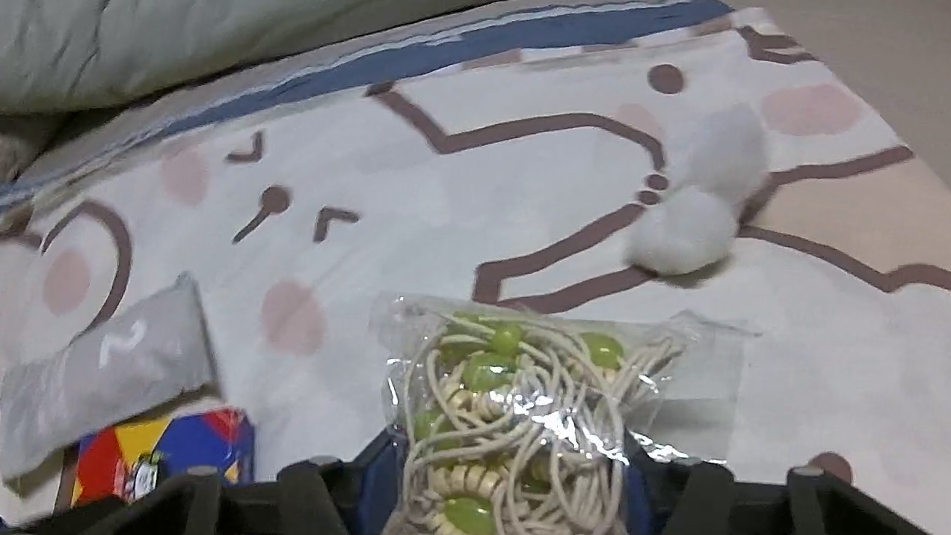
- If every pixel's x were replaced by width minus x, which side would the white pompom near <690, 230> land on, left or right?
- Left.
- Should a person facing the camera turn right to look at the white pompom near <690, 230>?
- No.
